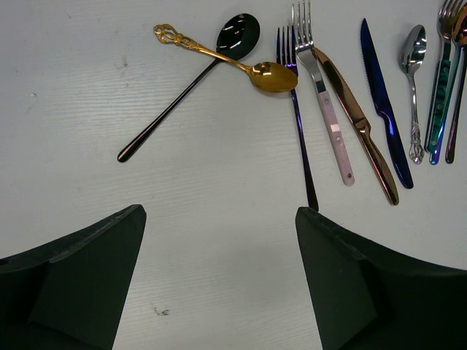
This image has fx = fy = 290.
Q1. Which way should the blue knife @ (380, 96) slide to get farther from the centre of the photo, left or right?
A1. right

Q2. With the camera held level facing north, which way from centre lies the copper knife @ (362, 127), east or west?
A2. east

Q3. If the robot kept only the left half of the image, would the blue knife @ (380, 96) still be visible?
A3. no

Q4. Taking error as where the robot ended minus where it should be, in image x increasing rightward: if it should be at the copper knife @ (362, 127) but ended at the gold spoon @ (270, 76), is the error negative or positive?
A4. negative

